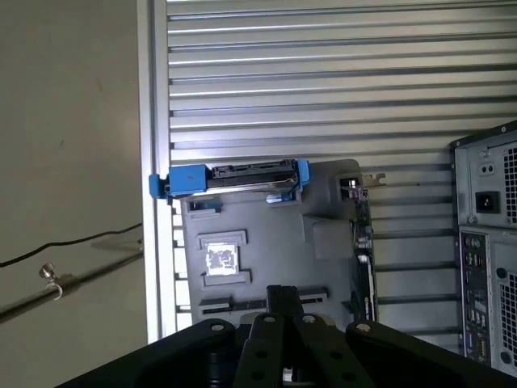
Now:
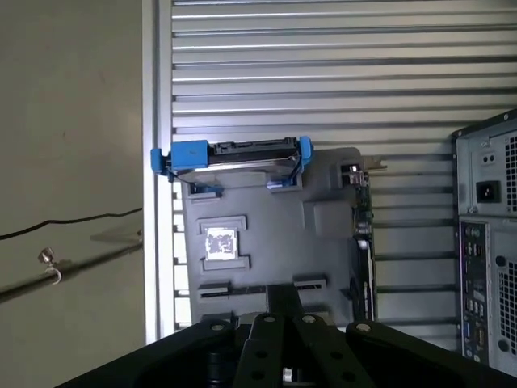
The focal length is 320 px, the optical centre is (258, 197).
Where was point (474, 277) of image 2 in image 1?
[475, 287]
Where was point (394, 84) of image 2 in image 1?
[391, 95]
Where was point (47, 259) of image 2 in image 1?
[47, 274]
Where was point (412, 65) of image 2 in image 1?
[409, 75]
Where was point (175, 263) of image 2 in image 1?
[176, 279]
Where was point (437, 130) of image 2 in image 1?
[435, 140]
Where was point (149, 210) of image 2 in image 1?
[149, 226]
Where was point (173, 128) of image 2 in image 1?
[171, 144]
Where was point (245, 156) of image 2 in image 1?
[244, 179]
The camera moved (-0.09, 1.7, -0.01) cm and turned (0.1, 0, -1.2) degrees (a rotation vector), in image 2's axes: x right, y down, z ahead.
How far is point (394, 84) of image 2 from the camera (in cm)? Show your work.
Same point in image 1: (391, 95)
Lens distortion: small
With the camera's turn undone = (391, 95) rotated by (-0.1, 0, 1.2) degrees = (393, 98)
Disparity in y = 98 - 84 = 14 px
Pixels from centre = 98 - 197 = -99 px
Depth = (focal length * move down - pixels from centre * move ahead) / disparity = (320 * 1.7 - (-99) * (-0.01)) / 14 = (544 - 0.99) / 14 = 543.01 / 14 = 38.8 cm
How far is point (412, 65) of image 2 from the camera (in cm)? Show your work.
Same point in image 1: (409, 75)
Lens distortion: small
With the camera's turn undone = (409, 75) rotated by (-0.1, 0, 1.2) degrees = (411, 79)
Disparity in y = 79 - 65 = 14 px
Pixels from centre = 79 - 197 = -118 px
Depth = (focal length * move down - pixels from centre * move ahead) / disparity = (320 * 1.7 - (-118) * (-0.01)) / 14 = (544 - 1.18) / 14 = 542.82 / 14 = 38.8 cm
